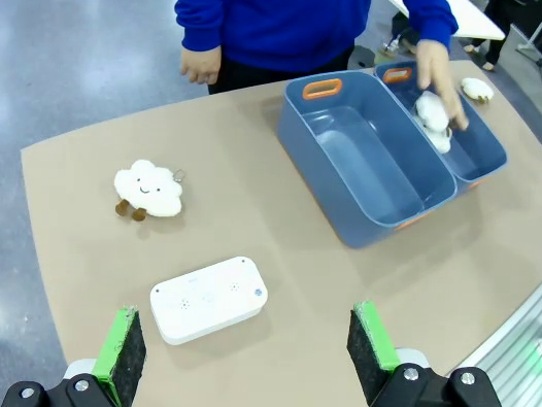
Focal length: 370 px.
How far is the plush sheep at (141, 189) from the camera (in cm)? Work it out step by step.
True span ≈ 9.2 cm
Opposite edges: (117, 191), (182, 188)
Apparent span = √((182 − 117)² + (191 − 188)²) = 65 px
Distance from the camera = focal length × true span / apparent span = 370 × 9.2 / 65 = 52.4 cm
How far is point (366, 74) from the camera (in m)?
0.619
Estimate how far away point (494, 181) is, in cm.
68.9
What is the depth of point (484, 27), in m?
1.148
